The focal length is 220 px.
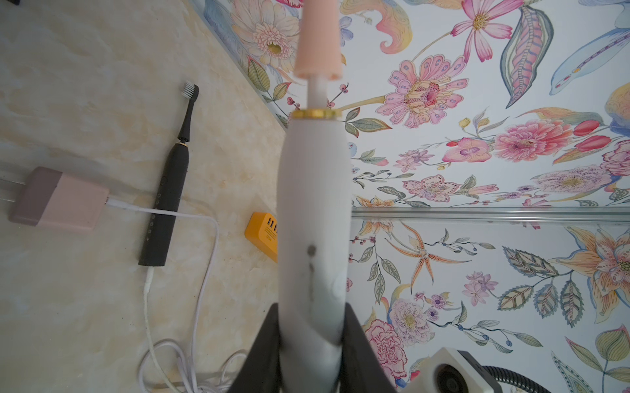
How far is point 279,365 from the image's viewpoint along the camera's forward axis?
0.210ft

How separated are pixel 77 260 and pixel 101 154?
0.311 ft

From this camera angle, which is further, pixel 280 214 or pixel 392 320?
pixel 392 320

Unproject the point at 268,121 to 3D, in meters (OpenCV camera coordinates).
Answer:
(-0.089, -0.135, 0.451)

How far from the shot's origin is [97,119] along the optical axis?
0.215 metres

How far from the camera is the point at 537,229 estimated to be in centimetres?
65.1

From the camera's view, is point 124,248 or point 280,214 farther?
point 124,248

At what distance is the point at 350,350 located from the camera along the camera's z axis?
0.202 feet

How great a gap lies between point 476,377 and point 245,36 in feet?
1.534

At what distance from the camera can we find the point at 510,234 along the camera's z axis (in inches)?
26.52

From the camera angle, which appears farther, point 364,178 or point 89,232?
point 364,178

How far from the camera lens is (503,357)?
57.0 cm

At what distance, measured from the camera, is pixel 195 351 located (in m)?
0.296

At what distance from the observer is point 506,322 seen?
59.4 cm

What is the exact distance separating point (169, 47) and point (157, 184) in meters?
0.164

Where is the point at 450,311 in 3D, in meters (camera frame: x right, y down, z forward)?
(0.410, 0.334, 0.654)

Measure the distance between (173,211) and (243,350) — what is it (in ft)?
0.855

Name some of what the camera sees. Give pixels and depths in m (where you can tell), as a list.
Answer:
- white electric toothbrush (313,210)
- black toothbrush (166,197): 0.251 m
- yellow power strip (264,231): 0.383 m
- pink wall adapter (57,200): 0.174 m
